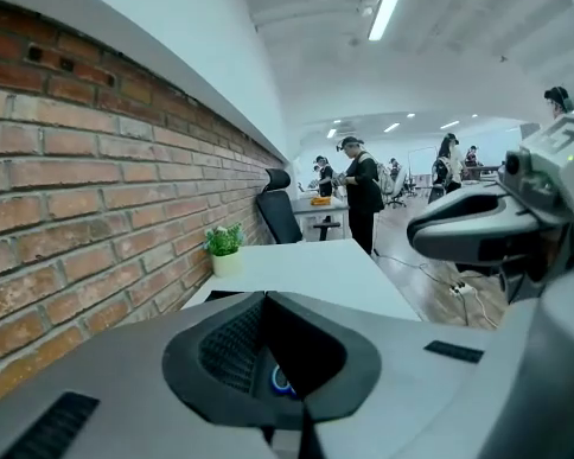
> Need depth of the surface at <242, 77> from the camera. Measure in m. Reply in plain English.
It's 0.80 m away.
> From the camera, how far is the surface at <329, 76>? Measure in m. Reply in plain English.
Somewhere near 2.54 m.
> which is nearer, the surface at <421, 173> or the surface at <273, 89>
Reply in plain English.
The surface at <273, 89>, by the look of it.
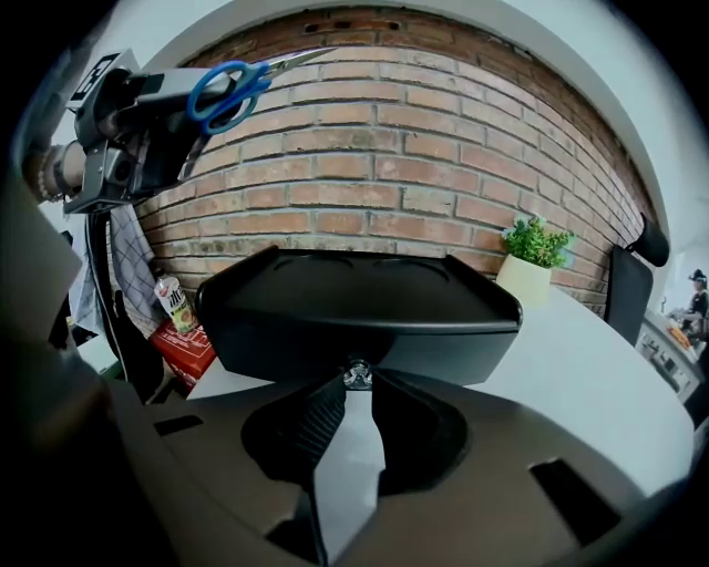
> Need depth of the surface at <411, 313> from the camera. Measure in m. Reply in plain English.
It's 0.12 m away.
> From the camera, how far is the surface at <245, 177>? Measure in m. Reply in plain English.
Somewhere near 0.32 m.
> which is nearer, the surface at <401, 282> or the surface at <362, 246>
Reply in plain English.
The surface at <401, 282>, by the look of it.
